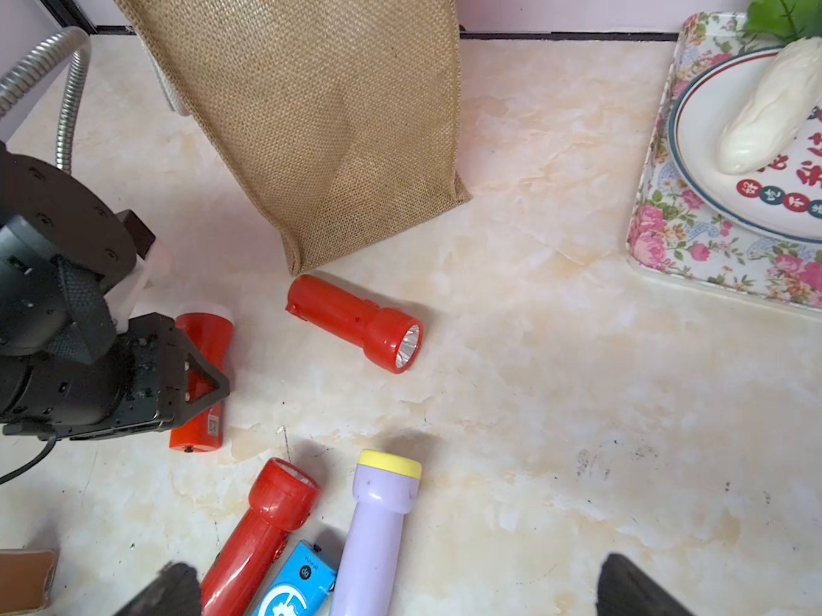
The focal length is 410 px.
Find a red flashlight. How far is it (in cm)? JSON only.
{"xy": [285, 493], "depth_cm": 28.3}
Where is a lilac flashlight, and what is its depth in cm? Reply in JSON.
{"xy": [386, 480], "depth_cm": 27.2}
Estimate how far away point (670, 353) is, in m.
0.312
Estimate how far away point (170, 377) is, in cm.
26.3
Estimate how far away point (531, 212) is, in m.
0.382
